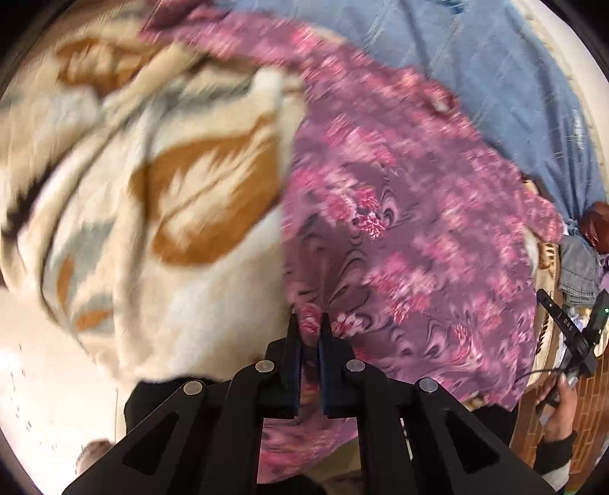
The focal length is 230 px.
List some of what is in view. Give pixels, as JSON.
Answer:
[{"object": "leaf-patterned blanket", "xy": [171, 183]}]

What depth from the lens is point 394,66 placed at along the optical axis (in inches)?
12.80

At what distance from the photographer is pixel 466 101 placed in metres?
0.344

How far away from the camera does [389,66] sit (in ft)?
1.059

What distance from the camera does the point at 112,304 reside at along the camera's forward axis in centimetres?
12.1
